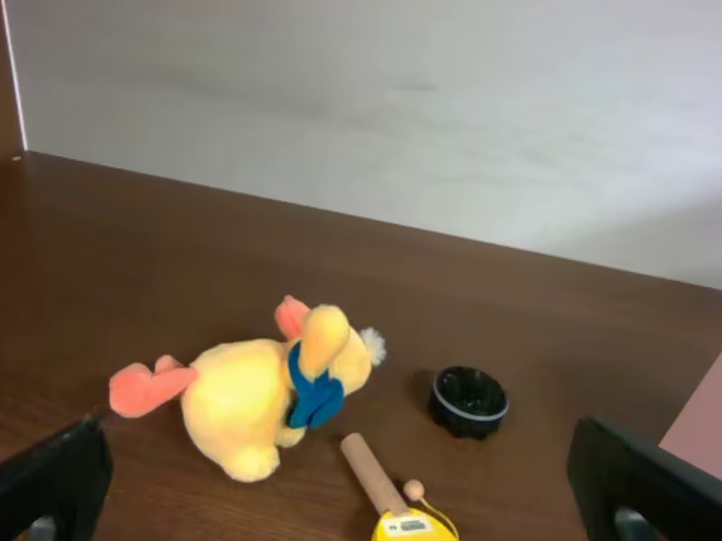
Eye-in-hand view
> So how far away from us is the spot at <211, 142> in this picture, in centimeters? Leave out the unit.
61.8
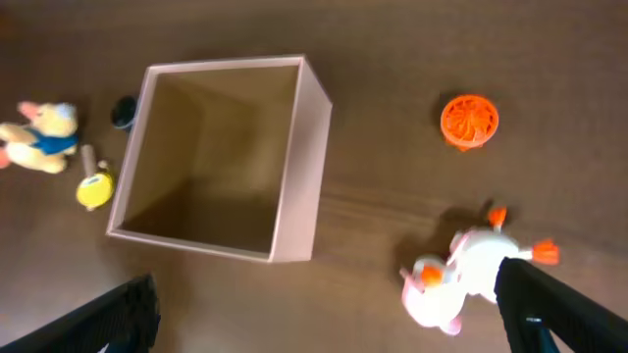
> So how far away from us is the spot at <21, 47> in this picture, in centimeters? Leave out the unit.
62.4
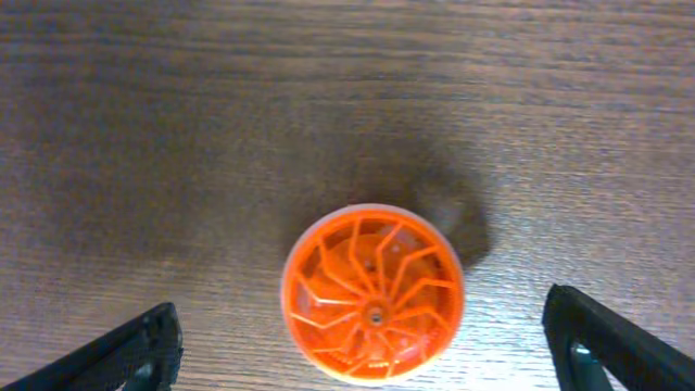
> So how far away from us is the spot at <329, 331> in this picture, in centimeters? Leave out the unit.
9.9
